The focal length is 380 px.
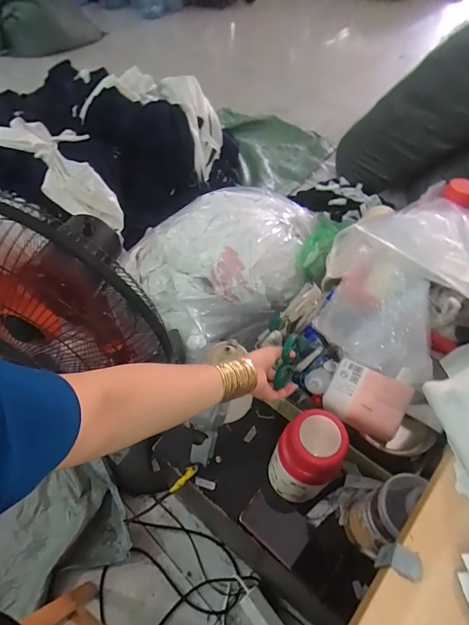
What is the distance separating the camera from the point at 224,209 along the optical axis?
122.8cm

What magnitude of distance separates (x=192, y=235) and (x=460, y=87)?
41.52 inches

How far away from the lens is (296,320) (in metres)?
0.719

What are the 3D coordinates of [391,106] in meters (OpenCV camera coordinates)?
(0.613, -0.809, 1.496)

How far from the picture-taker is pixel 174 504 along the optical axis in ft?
3.436

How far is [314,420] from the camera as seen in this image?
554 millimetres

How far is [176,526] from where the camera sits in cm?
102.3

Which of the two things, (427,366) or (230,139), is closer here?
(427,366)

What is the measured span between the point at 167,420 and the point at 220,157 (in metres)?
1.680

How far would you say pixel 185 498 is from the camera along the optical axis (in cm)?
105.2

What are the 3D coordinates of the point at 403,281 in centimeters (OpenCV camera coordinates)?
(30.7, -5.6, 69.8)

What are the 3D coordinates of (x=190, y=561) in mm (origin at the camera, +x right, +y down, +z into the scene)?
(-114, 643, 975)

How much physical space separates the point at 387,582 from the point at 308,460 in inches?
8.71

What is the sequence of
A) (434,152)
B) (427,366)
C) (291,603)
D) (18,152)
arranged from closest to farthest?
(427,366)
(291,603)
(18,152)
(434,152)

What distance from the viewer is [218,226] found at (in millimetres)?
1192

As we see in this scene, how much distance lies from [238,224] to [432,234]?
640mm

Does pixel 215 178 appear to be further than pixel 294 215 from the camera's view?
Yes

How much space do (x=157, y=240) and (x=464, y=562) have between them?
46.11 inches

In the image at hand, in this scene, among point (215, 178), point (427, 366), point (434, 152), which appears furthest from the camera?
point (215, 178)

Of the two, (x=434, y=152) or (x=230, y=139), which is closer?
(x=434, y=152)

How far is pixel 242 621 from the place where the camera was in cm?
90.0

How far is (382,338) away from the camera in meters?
0.681

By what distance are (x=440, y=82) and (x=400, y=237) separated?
102.8 cm
